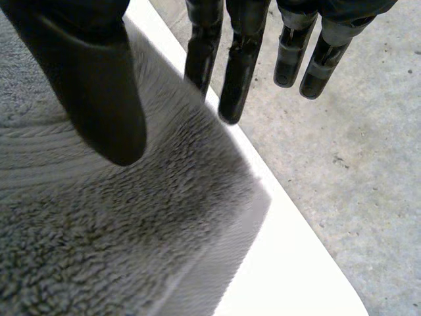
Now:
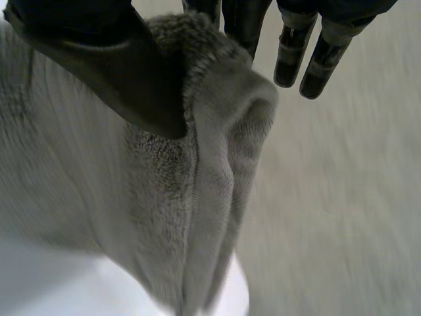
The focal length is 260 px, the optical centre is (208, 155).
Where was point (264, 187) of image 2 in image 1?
[357, 165]
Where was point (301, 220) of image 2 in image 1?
[420, 197]
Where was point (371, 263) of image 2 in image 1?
out of view
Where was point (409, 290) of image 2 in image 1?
out of view
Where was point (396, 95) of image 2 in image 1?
out of view
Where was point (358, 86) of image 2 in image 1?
out of view
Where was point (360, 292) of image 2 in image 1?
out of view
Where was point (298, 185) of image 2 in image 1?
[406, 153]
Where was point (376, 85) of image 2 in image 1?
out of view
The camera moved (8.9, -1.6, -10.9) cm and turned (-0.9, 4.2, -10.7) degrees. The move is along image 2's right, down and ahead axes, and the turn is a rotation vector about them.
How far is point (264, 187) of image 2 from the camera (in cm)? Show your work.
Same point in image 1: (357, 165)
Lens distortion: small
With the camera's turn undone = (357, 165) rotated by (0.9, -4.2, 10.7) degrees = (329, 185)
Shift in x = 329 - 264 = 65 px
Pixels from centre = 329 - 208 = 121 px
Depth = (focal length * move right - pixels from centre * move ahead) / shift = (260 * 8.9 - 121 * (-10.9)) / 65 = (2314 - (-1318.9)) / 65 = 3632.9 / 65 = 55.9 cm
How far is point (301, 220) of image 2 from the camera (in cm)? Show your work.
Same point in image 1: (420, 197)
Lens distortion: small
With the camera's turn undone = (420, 197) rotated by (0.9, -4.2, 10.7) degrees = (379, 225)
Shift in x = 379 - 301 = 78 px
Pixels from centre = 379 - 208 = 171 px
Depth = (focal length * move right - pixels from centre * move ahead) / shift = (260 * 8.9 - 171 * (-10.9)) / 78 = (2314 - (-1863.9)) / 78 = 4177.9 / 78 = 53.6 cm
